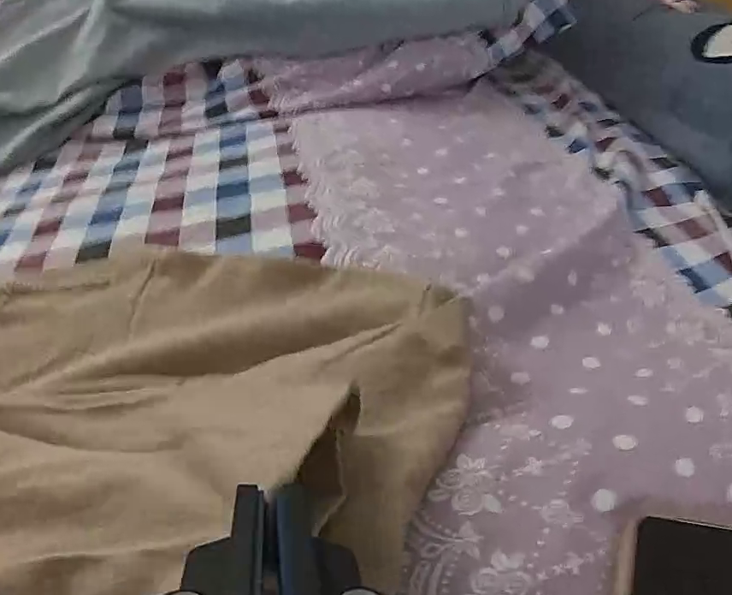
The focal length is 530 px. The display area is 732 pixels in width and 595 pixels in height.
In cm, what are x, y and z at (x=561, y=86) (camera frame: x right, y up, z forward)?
(23.6, 24.9, 55.5)

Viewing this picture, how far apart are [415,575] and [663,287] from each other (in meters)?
0.250

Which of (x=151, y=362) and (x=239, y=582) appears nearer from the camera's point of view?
(x=239, y=582)

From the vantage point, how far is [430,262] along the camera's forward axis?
305mm

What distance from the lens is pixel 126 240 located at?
337mm

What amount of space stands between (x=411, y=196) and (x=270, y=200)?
9.8 cm

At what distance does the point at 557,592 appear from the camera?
0.151 metres

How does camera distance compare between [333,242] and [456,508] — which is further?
[333,242]

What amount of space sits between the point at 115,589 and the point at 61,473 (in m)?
0.059

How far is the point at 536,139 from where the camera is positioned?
1.519 feet

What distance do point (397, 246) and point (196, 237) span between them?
0.133m

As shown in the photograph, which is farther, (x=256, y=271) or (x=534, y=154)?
(x=534, y=154)

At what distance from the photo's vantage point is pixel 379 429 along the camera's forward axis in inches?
7.70

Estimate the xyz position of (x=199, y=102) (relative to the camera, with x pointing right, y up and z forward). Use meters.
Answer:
(-0.169, 0.214, 0.520)

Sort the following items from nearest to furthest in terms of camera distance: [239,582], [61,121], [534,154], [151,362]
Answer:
[239,582] → [151,362] → [534,154] → [61,121]

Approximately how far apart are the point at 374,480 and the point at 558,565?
0.241 feet

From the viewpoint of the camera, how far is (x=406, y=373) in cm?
21.9

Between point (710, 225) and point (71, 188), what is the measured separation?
53.8 centimetres

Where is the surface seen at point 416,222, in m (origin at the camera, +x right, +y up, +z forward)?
(0.033, 0.048, 0.337)

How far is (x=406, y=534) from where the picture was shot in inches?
6.57

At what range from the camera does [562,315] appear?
0.929 feet

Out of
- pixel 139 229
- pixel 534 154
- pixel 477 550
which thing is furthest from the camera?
pixel 534 154

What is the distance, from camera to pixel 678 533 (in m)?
0.156
